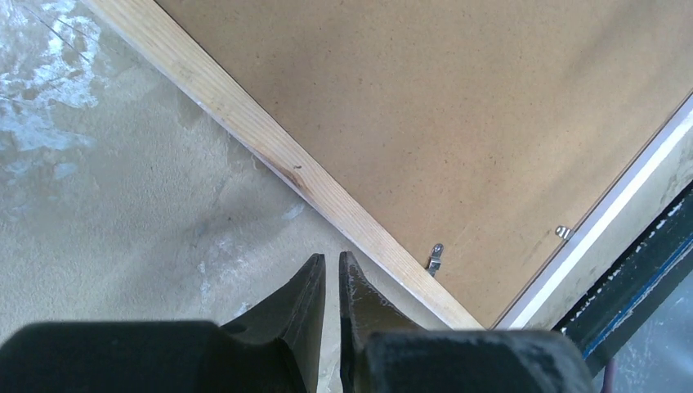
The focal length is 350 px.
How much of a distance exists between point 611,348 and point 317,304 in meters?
0.403

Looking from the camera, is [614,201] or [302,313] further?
[614,201]

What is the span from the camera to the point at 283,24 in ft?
0.444

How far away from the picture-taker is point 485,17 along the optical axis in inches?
6.74

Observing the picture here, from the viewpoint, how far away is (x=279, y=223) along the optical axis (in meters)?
0.170

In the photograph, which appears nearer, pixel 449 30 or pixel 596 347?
pixel 449 30

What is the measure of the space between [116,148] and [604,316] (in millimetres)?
421

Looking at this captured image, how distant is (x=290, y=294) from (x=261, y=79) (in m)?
0.087

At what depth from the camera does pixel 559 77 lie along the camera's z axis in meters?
0.205

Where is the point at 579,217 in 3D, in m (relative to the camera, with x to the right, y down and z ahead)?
(0.172, 0.013, 0.262)

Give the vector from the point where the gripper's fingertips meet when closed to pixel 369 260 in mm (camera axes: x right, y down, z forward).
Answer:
(18, 10, 52)

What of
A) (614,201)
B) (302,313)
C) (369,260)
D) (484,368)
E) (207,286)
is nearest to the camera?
(484,368)

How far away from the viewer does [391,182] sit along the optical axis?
179 millimetres

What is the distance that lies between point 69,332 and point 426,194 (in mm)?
173

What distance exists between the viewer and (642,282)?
1.156 feet

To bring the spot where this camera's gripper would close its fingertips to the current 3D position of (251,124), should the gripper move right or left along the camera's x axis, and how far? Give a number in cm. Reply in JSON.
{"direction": "left", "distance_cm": 3.1}

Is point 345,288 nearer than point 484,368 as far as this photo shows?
No

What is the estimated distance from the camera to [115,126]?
129 millimetres

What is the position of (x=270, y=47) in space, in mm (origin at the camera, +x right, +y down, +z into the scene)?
(-32, -59, 136)

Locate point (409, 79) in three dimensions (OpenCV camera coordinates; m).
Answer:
(0.027, -0.056, 0.165)

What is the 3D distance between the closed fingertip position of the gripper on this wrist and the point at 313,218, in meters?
0.035

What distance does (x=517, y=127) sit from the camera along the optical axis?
0.668 ft

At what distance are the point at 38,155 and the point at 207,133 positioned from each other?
0.187 feet

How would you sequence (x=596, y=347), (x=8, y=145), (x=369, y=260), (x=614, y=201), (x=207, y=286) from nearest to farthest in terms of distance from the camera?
(x=8, y=145) → (x=207, y=286) → (x=369, y=260) → (x=614, y=201) → (x=596, y=347)

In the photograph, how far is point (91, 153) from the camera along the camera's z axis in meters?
0.129

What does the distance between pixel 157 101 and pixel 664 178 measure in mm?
404

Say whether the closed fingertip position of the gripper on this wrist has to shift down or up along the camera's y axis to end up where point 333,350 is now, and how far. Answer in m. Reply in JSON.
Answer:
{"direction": "down", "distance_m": 0.066}
